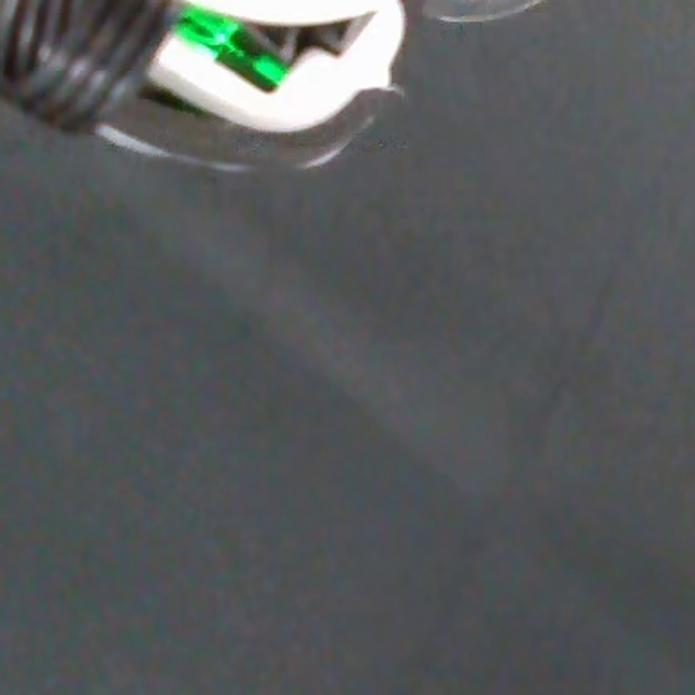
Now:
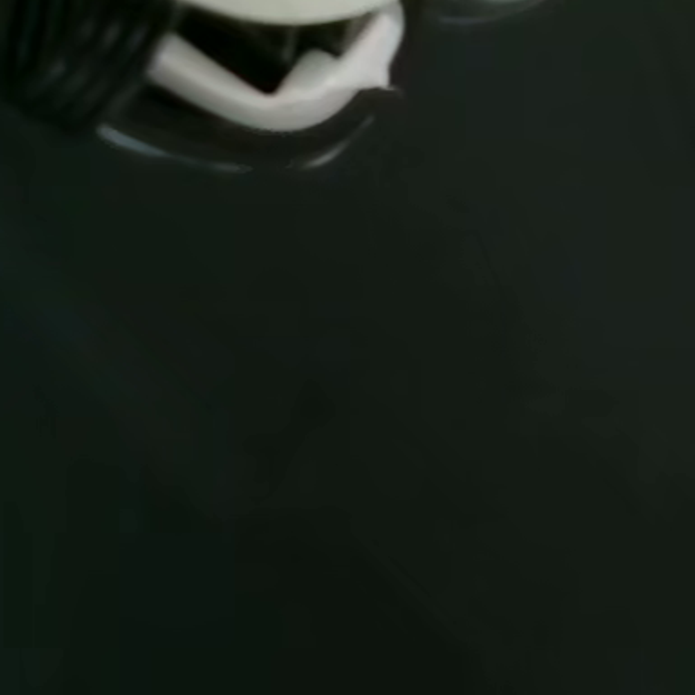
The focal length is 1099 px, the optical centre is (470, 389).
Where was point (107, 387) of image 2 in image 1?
[355, 385]
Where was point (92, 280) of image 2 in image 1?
[321, 282]
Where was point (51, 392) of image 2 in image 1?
[302, 398]
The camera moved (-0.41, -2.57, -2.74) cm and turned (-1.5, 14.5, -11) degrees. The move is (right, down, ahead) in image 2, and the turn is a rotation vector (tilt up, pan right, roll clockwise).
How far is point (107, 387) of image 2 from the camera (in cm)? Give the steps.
Same point in image 1: (355, 385)
Lens distortion: small
Without the rotation = (355, 385) rotated by (1.5, -14.5, 11) degrees = (67, 304)
Shift in y = 304 − 387 = -83 px
Pixels from centre = 304 − 389 = -85 px
Depth = (focal length × move down − pixels from centre × move ahead) ÷ shift = (1099 × (-2.57) − (-85) × (-2.74)) ÷ (-83) = (-2824.43 − 232.9) ÷ (-83) = -3057.33 ÷ (-83) = 36.8 cm
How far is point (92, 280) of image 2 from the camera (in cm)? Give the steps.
Same point in image 1: (321, 282)
Lens distortion: small
Without the rotation = (321, 282) rotated by (1.5, -14.5, 11) degrees = (50, 188)
Shift in y = 188 − 280 = -92 px
Pixels from centre = 188 − 389 = -201 px
Depth = (focal length × move down − pixels from centre × move ahead) ÷ shift = (1099 × (-2.57) − (-201) × (-2.74)) ÷ (-92) = (-2824.43 − 550.74) ÷ (-92) = -3375.17 ÷ (-92) = 36.7 cm
